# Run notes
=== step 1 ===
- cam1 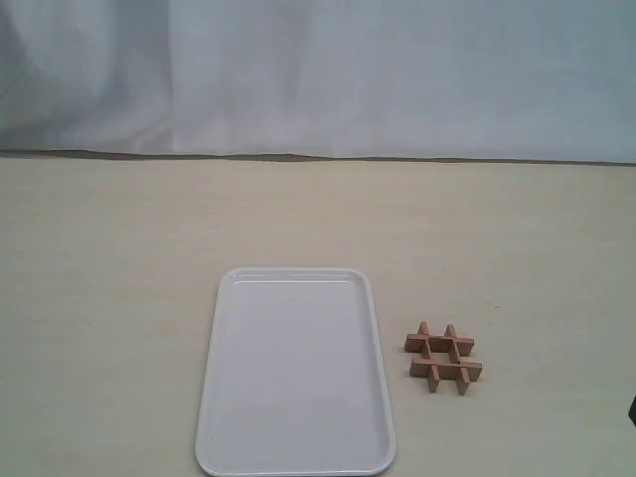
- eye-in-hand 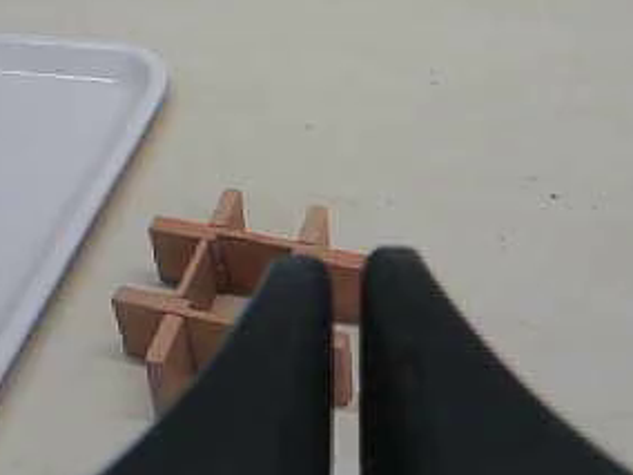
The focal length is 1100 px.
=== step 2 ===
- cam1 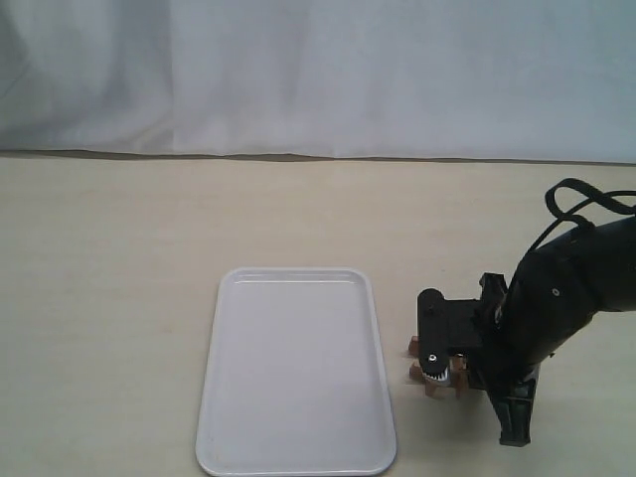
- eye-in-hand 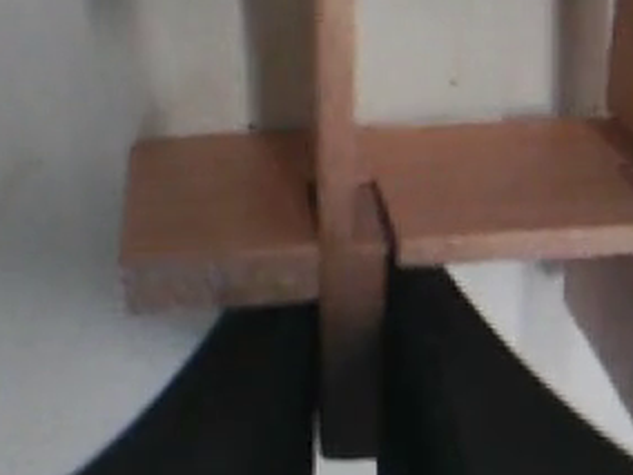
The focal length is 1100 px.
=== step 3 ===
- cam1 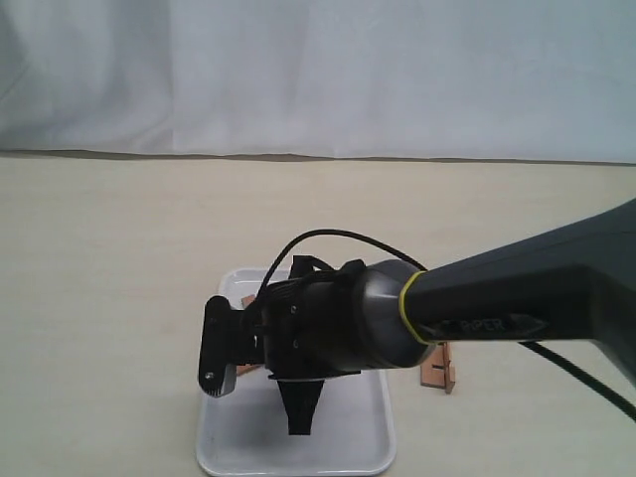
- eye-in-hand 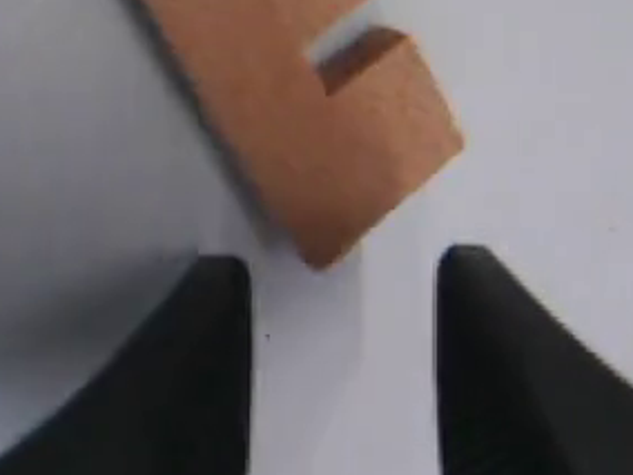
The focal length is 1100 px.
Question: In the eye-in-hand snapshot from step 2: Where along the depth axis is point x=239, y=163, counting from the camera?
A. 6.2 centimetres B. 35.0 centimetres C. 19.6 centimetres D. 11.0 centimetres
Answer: D

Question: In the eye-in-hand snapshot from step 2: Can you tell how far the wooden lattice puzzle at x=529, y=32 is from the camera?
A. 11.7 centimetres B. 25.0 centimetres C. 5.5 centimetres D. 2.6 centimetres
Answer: A

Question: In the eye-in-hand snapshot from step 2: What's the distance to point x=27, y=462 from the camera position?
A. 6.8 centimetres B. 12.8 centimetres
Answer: B

